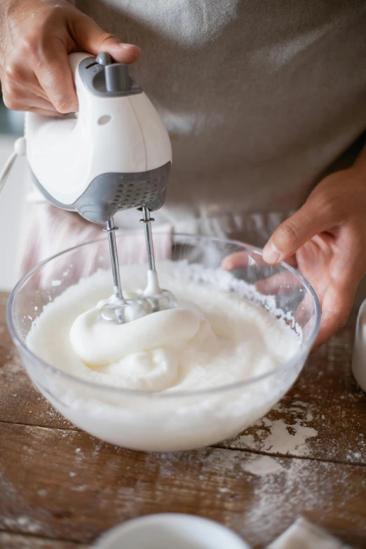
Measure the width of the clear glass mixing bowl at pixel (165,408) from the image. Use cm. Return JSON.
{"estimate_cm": 25.5}
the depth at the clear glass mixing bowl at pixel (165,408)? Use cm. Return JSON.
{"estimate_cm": 66.3}
